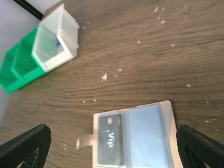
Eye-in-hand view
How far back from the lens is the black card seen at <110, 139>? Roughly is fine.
250 mm
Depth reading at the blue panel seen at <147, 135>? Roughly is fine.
216 mm
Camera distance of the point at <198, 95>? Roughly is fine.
205 mm
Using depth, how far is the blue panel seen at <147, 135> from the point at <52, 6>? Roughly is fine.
779 mm
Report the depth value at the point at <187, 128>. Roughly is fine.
84 mm
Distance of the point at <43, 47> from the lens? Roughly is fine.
441 mm
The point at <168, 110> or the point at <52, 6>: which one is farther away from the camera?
the point at <52, 6>
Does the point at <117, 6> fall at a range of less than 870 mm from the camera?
yes
